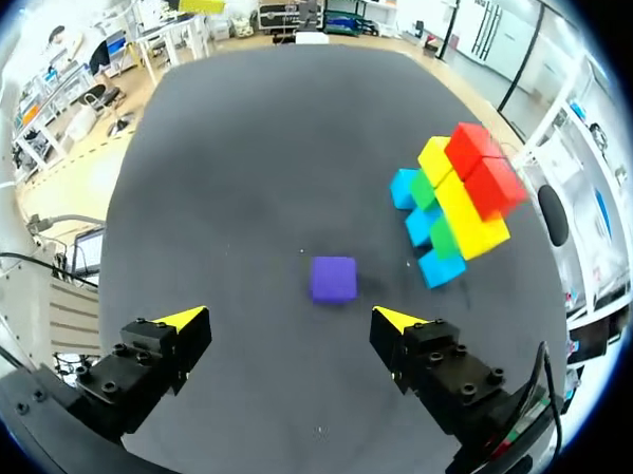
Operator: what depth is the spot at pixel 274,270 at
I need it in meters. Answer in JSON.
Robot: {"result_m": 0.181}
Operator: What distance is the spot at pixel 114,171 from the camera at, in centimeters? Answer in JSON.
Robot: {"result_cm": 117.5}
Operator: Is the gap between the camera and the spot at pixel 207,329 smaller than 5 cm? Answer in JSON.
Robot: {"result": false}
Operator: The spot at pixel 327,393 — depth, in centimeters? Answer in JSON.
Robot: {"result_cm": 14.3}
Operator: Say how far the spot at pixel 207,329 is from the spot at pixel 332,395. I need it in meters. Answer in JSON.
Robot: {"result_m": 0.113}
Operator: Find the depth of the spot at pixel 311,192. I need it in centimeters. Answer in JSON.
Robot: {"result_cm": 21.6}
